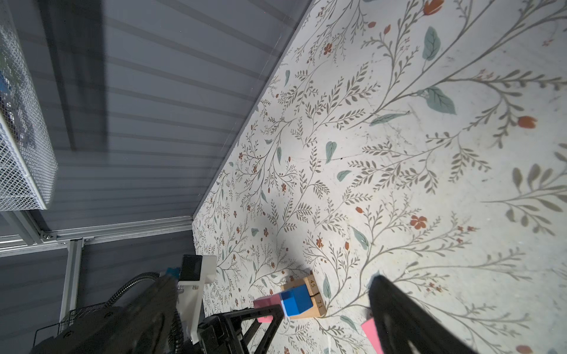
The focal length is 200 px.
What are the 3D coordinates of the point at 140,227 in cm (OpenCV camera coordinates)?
(-52.9, 20.6, 79.1)

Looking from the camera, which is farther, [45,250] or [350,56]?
[45,250]

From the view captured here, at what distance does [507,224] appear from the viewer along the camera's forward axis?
157 millimetres

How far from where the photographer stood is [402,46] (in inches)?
8.57

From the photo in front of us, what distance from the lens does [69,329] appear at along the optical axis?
0.173 meters

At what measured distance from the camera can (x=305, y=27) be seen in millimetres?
335

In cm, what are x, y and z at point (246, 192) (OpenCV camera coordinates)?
(-6.7, 4.6, 48.8)

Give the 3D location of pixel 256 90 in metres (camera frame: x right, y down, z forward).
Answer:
(-0.040, -0.182, 0.468)

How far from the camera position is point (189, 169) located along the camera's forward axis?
24.79 inches

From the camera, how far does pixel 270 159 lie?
0.412 m

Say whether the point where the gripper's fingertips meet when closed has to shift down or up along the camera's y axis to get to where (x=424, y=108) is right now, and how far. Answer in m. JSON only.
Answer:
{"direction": "up", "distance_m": 0.112}

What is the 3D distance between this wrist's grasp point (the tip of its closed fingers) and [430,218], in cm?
18.7

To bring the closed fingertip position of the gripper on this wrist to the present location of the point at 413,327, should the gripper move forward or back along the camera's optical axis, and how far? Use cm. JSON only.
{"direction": "back", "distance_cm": 2.8}

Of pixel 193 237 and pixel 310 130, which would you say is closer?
pixel 310 130

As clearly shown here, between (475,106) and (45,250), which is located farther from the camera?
(45,250)

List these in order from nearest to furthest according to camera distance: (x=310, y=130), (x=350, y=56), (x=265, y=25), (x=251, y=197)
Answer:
(x=350, y=56)
(x=310, y=130)
(x=265, y=25)
(x=251, y=197)

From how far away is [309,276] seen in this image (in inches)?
12.20

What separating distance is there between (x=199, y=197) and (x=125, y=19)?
23.84 inches

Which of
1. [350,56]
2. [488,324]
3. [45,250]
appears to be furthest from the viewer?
[45,250]

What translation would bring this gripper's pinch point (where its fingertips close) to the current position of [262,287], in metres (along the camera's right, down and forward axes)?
(-0.022, 0.180, 0.330)

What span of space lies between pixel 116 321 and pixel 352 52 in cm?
32.2

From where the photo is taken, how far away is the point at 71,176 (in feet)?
1.603

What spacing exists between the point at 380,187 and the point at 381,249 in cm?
6.8

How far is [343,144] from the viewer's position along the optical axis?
275 millimetres

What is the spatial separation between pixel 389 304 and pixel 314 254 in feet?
0.809

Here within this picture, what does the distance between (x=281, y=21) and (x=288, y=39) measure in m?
0.034

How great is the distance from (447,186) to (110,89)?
51.0 cm
